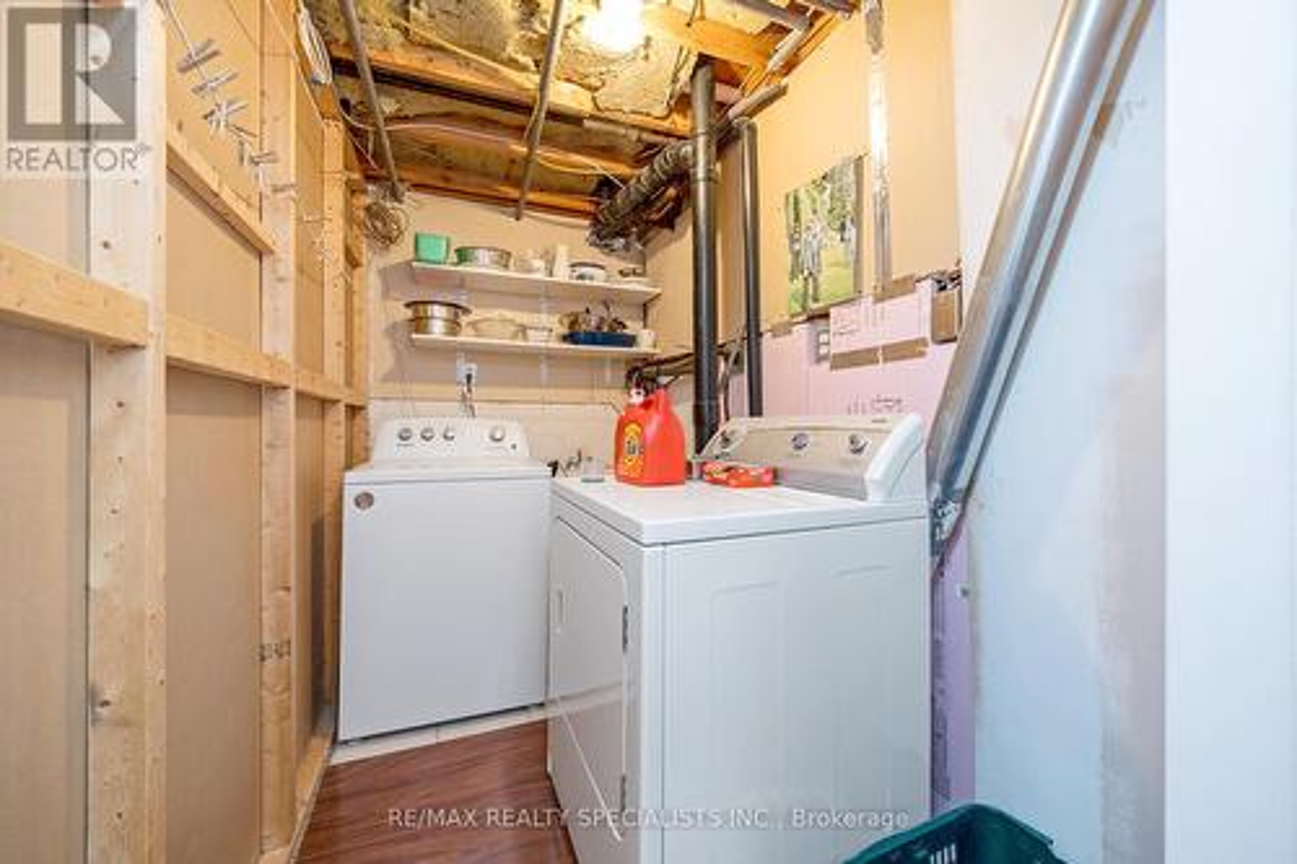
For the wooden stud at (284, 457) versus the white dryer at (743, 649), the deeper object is the wooden stud.
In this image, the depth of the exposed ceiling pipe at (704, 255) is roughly 2.3 meters.
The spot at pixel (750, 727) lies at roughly 1.2 meters from the camera.
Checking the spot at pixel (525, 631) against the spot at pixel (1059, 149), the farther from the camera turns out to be the spot at pixel (525, 631).
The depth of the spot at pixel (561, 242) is 3.1 meters.
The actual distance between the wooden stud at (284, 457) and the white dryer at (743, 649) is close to 1.3 meters.
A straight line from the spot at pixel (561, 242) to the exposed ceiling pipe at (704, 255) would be 1.1 meters long.
